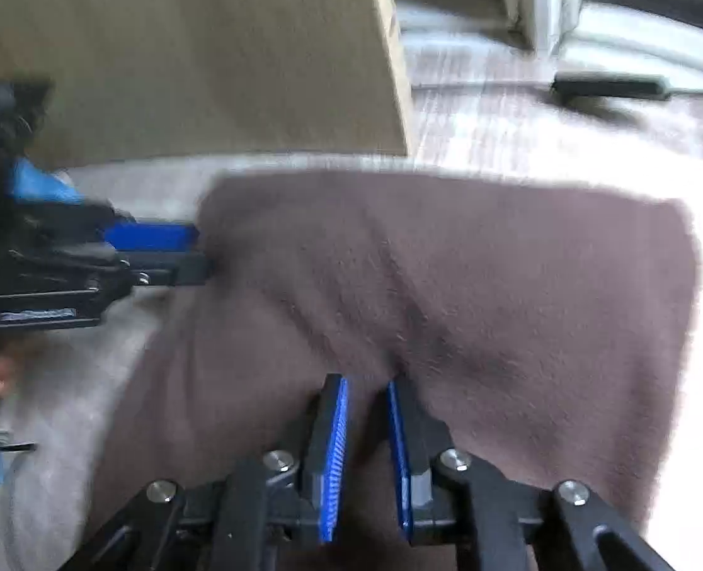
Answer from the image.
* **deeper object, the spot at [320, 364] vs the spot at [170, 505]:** the spot at [320, 364]
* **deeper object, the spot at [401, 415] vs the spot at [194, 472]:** the spot at [194, 472]
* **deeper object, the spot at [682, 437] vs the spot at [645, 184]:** the spot at [645, 184]
